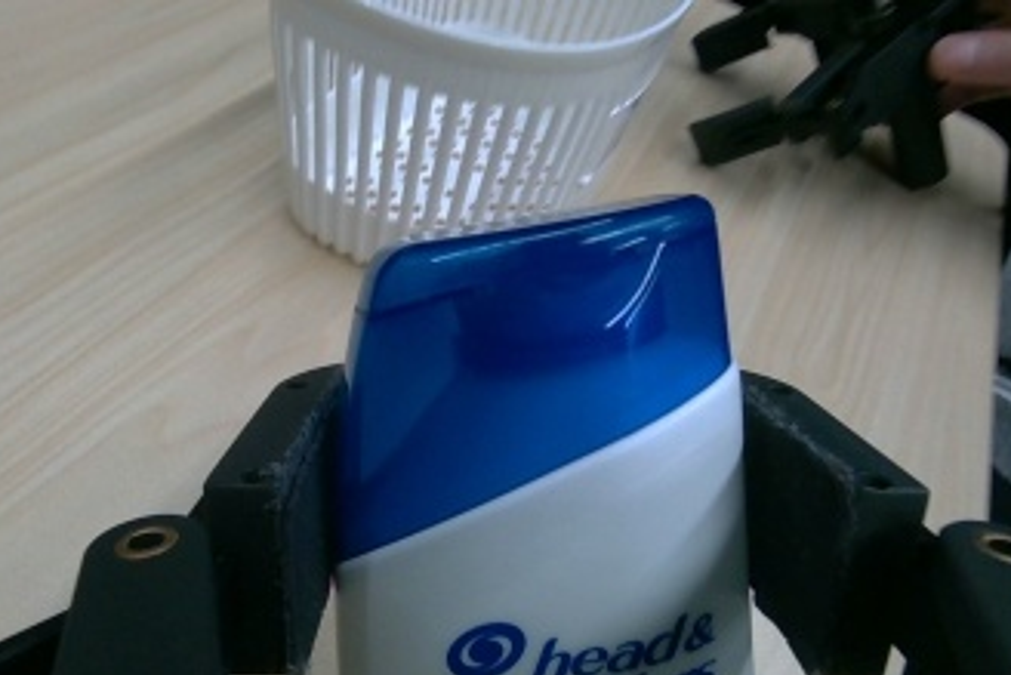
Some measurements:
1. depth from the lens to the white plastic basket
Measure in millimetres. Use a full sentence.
The distance between the lens and the white plastic basket is 198mm.
